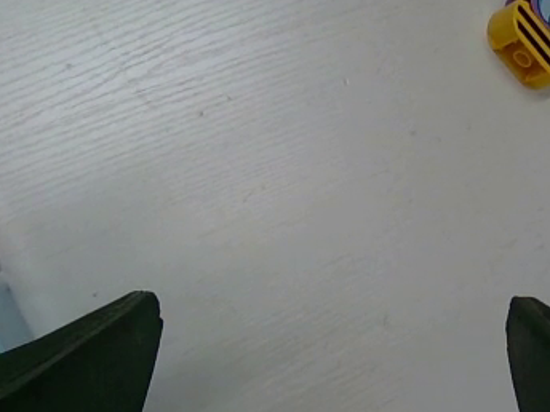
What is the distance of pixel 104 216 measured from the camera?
0.360 metres

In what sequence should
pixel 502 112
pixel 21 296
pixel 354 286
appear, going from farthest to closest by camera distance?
pixel 502 112, pixel 354 286, pixel 21 296

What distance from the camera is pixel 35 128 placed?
1.161 feet

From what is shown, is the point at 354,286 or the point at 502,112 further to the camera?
the point at 502,112

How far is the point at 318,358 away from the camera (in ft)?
1.254

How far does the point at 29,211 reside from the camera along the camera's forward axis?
35.2cm

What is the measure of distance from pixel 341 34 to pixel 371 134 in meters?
0.065

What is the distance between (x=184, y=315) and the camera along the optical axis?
1.203 ft

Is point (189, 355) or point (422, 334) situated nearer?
point (189, 355)

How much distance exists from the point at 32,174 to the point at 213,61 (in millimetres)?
117

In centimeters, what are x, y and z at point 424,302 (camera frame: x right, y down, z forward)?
(9.7, 6.3, 39.8)

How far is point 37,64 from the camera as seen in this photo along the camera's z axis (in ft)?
1.166

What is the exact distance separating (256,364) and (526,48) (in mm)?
260

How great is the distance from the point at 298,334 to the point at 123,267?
10.9cm

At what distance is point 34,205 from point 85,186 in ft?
0.091

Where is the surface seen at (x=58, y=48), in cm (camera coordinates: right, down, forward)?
(-11.5, -8.4, 35.8)

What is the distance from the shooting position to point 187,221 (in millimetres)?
369

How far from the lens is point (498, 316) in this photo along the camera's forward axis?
16.10 inches

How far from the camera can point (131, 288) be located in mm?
362

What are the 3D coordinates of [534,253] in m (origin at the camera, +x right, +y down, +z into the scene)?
(0.180, 0.032, 0.417)

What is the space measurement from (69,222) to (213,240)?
78 mm

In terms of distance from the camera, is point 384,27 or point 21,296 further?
point 384,27

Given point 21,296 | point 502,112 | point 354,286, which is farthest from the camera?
point 502,112
